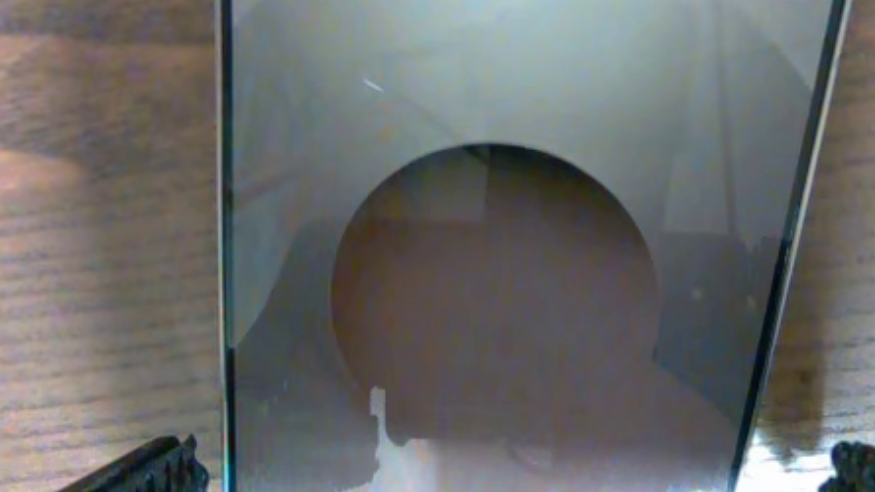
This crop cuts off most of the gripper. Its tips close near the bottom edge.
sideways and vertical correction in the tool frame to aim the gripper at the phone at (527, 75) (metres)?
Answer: right 0.001, up 0.057
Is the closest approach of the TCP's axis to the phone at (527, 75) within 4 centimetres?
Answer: No.
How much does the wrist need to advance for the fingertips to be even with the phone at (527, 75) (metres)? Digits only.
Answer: 0.011
